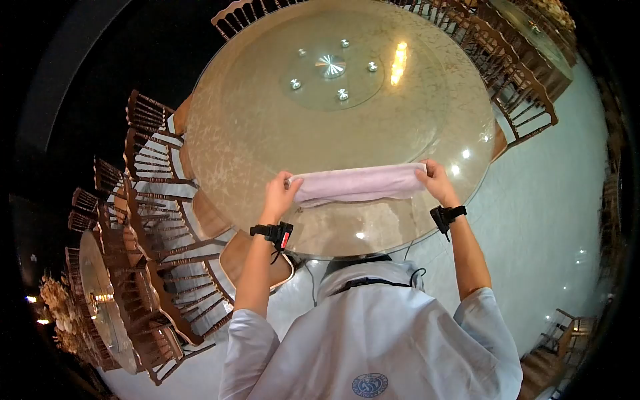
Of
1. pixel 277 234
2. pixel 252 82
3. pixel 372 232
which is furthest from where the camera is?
pixel 252 82

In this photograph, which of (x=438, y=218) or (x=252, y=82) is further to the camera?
(x=252, y=82)

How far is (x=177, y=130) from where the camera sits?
1267mm

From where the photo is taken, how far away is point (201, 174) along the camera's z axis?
0.79 metres

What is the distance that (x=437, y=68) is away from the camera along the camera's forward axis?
2.480 ft

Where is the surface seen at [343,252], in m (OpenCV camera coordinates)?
(0.070, 0.203, 0.675)

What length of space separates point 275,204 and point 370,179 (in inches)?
9.69

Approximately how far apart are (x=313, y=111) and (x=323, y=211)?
0.41m

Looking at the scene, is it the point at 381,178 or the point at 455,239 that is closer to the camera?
the point at 455,239

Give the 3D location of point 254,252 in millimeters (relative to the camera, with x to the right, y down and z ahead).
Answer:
(-141, 125, 396)

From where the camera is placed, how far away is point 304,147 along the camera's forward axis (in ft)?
2.50

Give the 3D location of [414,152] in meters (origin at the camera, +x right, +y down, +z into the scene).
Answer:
(0.351, -0.153, 0.721)

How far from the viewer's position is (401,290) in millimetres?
396

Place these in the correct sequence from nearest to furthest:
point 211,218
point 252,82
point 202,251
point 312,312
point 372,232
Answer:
point 312,312 → point 372,232 → point 252,82 → point 211,218 → point 202,251

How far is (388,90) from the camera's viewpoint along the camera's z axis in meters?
0.79

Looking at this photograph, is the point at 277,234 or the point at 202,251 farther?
the point at 202,251

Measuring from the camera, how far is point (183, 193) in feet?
5.15

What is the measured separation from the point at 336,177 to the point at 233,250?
0.79 meters

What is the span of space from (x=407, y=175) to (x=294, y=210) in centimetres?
39.9

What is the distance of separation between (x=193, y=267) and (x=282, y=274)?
1.02 meters

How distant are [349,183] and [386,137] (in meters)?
0.34

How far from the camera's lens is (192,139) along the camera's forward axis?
33.33 inches

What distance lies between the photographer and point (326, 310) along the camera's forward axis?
1.194ft
